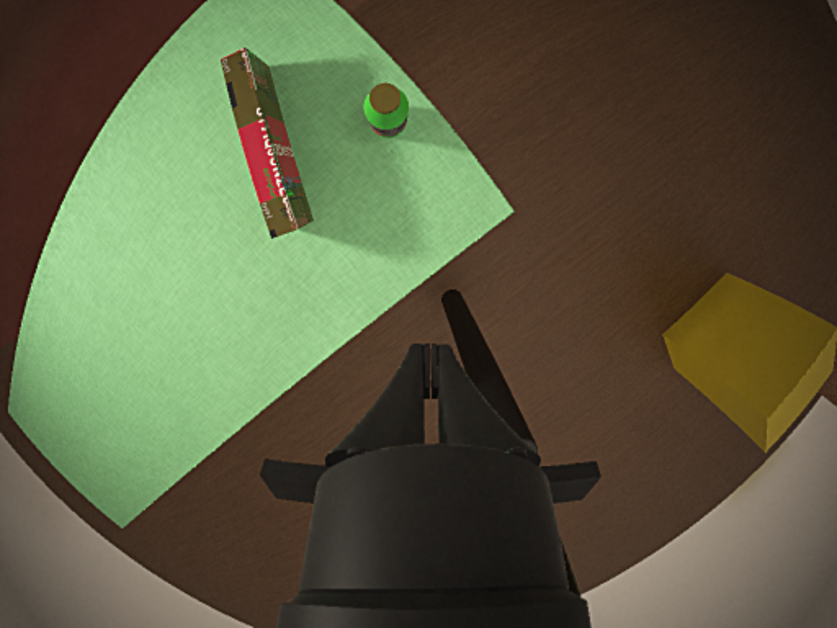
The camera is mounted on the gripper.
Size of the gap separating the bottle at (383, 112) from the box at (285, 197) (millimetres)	114 mm
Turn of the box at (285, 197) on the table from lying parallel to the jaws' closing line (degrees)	74°
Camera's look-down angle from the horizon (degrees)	68°
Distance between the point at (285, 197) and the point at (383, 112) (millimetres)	155 mm
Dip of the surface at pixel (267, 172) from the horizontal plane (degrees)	1°
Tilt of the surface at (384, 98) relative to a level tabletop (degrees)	0°
